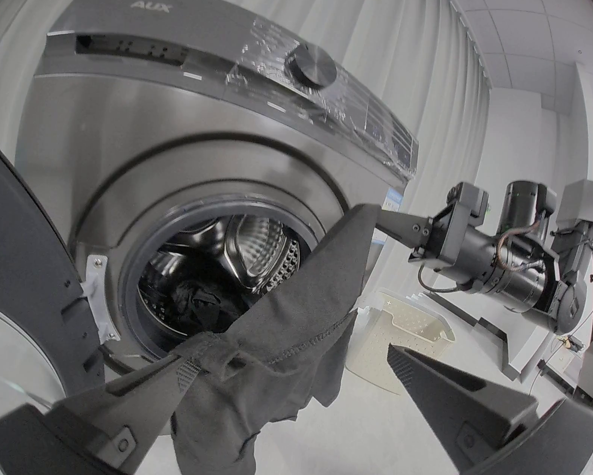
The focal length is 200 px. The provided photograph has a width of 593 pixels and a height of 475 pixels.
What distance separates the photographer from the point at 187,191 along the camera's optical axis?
189mm

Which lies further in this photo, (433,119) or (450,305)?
(450,305)

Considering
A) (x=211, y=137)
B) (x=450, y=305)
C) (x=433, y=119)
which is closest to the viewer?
(x=211, y=137)

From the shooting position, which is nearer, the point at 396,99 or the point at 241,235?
the point at 241,235

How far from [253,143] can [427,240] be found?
0.217 m

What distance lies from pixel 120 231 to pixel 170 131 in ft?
0.383

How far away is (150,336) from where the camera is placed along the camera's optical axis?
22.3 centimetres

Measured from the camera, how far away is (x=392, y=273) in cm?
136.2

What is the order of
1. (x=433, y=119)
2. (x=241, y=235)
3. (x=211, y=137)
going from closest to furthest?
(x=211, y=137) → (x=241, y=235) → (x=433, y=119)

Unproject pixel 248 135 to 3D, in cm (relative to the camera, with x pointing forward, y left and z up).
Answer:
(19.3, 5.1, 11.0)

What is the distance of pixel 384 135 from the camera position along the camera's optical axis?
0.929ft

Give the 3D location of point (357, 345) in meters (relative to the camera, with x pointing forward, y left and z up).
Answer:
(0.732, -0.259, -0.452)

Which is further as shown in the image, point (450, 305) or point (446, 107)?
point (450, 305)

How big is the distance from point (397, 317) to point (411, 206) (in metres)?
0.708

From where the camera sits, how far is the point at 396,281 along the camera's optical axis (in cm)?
144.3

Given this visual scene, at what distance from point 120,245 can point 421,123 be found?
4.432 feet

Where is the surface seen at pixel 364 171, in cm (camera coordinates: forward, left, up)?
(29.4, -10.8, 10.5)

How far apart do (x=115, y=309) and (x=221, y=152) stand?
23.1 cm

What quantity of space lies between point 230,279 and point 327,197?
14.18 inches

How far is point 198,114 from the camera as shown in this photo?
159mm

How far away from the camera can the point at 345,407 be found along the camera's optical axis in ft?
1.838

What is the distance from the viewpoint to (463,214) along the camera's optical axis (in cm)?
15.7

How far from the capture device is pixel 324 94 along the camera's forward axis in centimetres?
20.7
